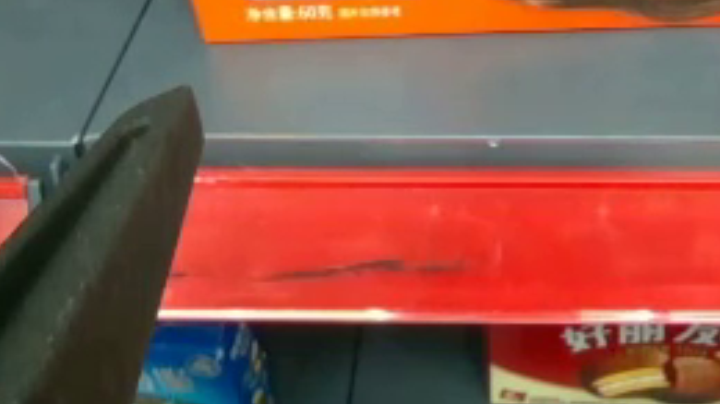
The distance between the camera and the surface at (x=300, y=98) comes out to 24.8 cm.
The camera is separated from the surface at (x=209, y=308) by 25.7 cm.
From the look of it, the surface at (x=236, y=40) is 26.7 cm from the camera.
